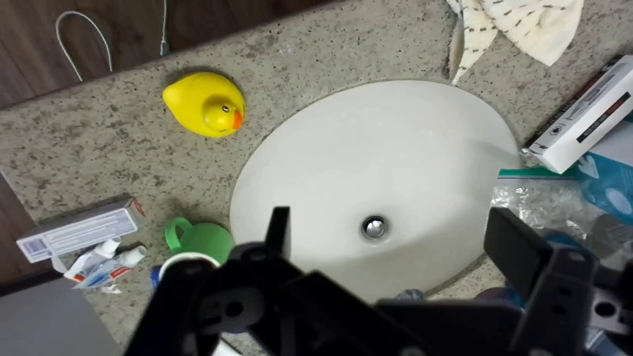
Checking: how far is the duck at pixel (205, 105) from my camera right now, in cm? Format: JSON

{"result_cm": 40.0}

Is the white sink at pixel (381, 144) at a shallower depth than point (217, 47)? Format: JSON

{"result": false}

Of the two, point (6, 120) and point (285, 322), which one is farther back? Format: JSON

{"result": "point (6, 120)"}

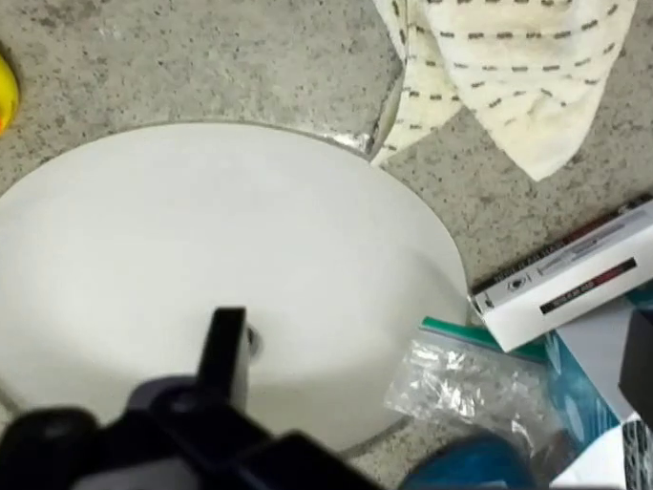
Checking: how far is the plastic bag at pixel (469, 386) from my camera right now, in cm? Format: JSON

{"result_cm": 63.8}

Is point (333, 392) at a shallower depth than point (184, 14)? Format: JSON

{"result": false}

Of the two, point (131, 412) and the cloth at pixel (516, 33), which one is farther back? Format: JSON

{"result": "cloth at pixel (516, 33)"}

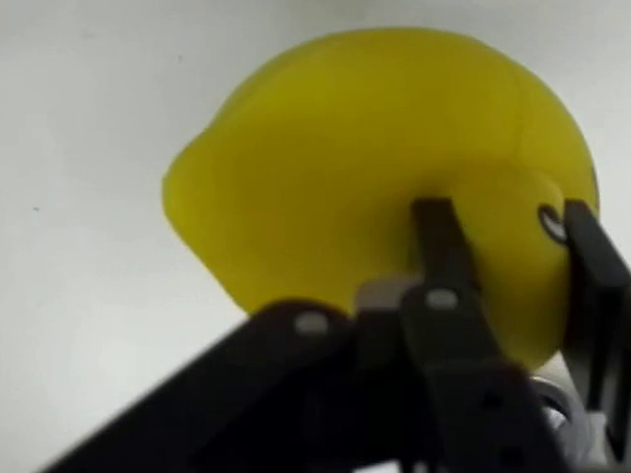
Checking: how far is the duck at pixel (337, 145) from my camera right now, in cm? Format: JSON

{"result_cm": 16.8}

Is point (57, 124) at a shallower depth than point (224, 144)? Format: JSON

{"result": false}

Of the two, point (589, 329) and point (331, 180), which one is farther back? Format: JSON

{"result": "point (331, 180)"}

